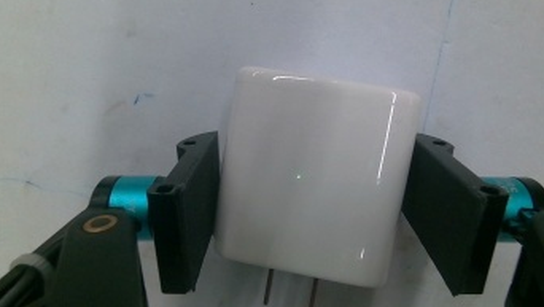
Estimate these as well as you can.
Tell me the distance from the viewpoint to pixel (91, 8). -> Roughly 4.6 inches from the viewpoint.
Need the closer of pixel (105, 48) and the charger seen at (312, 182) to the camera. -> The charger seen at (312, 182).
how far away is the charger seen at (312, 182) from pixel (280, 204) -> Best guess: 0.4 inches.
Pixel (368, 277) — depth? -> Its depth is about 3.2 inches.
